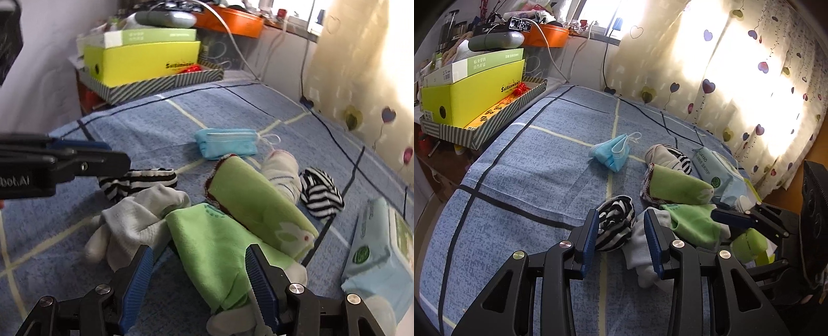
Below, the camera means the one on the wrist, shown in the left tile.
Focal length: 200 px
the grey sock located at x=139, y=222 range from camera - 13.1 centimeters
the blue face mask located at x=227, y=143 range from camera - 24.9 centimeters
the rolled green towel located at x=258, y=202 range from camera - 16.4 centimeters
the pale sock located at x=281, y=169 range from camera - 20.2 centimeters
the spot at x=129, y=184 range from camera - 16.4 centimeters
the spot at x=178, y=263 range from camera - 15.5 centimeters
